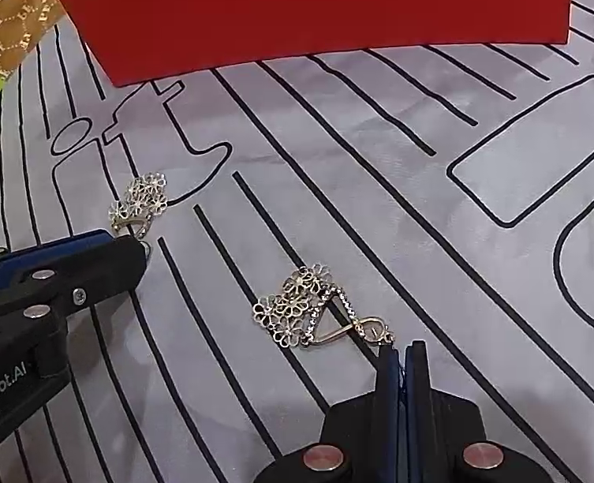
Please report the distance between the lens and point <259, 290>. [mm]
153 mm.
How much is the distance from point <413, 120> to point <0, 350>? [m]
0.15 m.
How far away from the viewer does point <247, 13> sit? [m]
0.19 m.
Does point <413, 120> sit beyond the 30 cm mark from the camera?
No.
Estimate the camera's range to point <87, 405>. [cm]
15 cm.
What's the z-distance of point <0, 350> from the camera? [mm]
85 mm.
